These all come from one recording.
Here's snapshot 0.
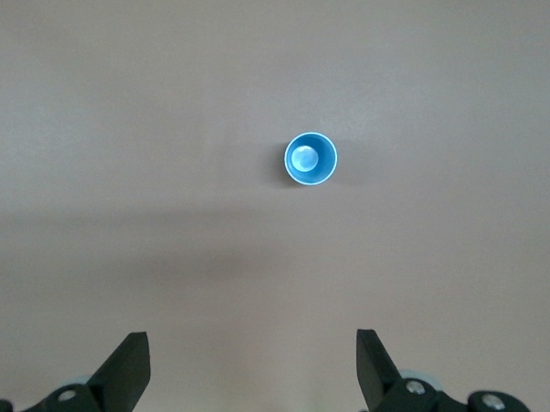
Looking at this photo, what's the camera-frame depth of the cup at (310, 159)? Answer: ~62.6 centimetres
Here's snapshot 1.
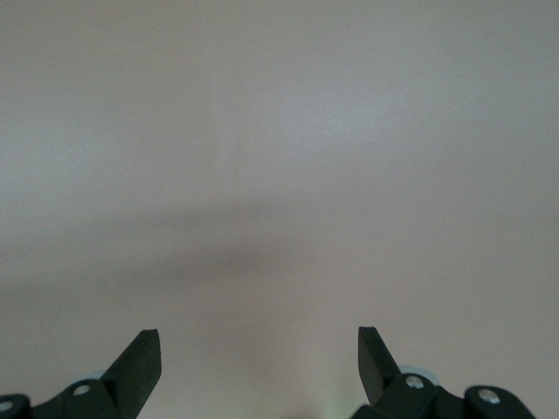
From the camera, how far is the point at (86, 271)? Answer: ~65.4 centimetres
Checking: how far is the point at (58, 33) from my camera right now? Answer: ~58.3 centimetres
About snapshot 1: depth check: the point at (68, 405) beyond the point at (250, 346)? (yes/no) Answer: No
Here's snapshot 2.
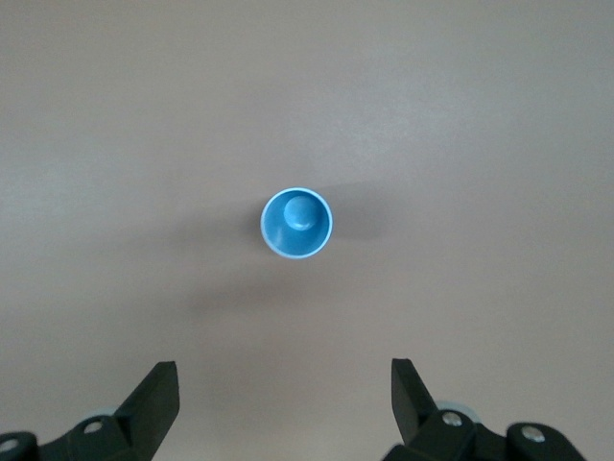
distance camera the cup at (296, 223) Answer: ~51.7 centimetres
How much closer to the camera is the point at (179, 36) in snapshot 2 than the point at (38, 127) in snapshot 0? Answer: 14.1 centimetres
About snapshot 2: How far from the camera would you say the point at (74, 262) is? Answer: ~54.1 centimetres
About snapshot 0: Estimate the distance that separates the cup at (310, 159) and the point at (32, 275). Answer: ~56.7 centimetres
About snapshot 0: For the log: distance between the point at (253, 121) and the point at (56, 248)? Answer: ~43.9 centimetres
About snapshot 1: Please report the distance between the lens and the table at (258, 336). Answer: ~67.1 centimetres
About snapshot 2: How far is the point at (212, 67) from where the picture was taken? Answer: ~49.2 centimetres
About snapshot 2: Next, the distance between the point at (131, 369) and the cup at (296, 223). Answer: ~34.0 centimetres
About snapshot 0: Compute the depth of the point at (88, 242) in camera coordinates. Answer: ~65.7 centimetres
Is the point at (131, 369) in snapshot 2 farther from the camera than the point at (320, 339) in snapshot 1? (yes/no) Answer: No
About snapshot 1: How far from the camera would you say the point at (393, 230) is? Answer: ~63.1 centimetres
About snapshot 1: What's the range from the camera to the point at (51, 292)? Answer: ~66.2 centimetres
